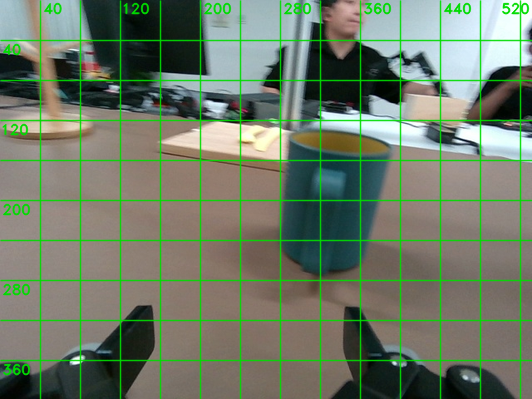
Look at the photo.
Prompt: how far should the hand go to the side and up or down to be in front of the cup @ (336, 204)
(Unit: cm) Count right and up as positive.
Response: (+5.4, +5.8)

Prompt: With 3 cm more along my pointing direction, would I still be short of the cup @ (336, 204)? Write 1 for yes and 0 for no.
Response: 1

